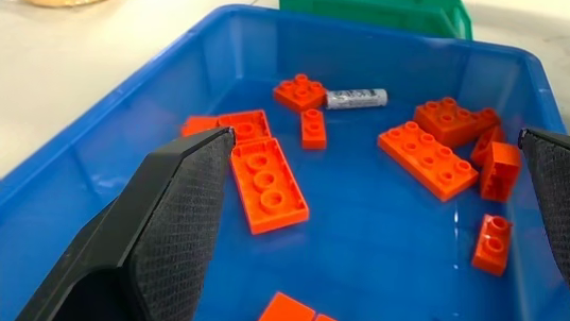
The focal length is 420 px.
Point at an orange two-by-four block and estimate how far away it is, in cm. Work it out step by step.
Pixel: (272, 198)
Edges: (239, 192), (291, 176)
Size in pixels = √((291 − 239)² + (192 − 176)²) = 54 px
Actual size ≈ 3.0 cm
Depth = focal length × actual size ÷ size in pixels = 420 × 3.0 ÷ 54 = 23.3 cm
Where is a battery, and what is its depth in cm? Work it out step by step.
Pixel: (347, 99)
Edges: (327, 101), (387, 97)
Size in pixels = √((387 − 327)² + (101 − 97)²) = 60 px
Actual size ≈ 4.4 cm
Depth = focal length × actual size ÷ size in pixels = 420 × 4.4 ÷ 60 = 30.8 cm
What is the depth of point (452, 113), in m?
0.28
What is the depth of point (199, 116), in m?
0.28
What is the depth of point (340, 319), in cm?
17.7
